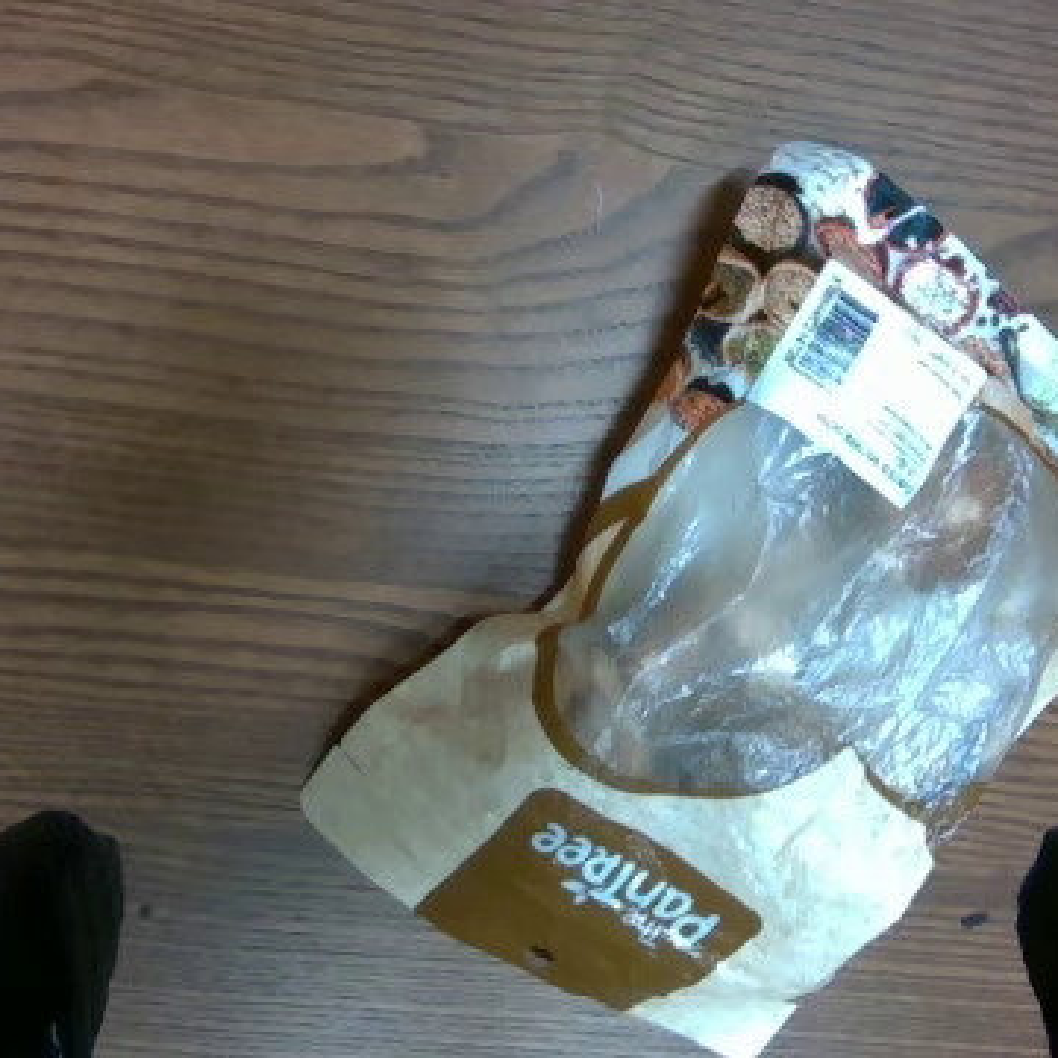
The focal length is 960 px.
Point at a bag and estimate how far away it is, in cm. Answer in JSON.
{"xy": [824, 636], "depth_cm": 22.0}
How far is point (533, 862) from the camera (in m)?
0.23
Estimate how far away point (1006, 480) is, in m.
0.22
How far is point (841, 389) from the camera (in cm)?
21.6
